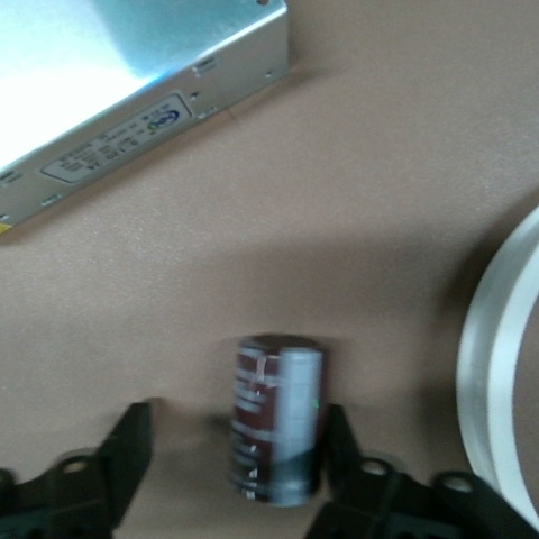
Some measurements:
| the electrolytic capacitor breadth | 2.8 centimeters |
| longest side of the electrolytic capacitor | 5.2 centimeters |
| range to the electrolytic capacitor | 13.2 centimeters |
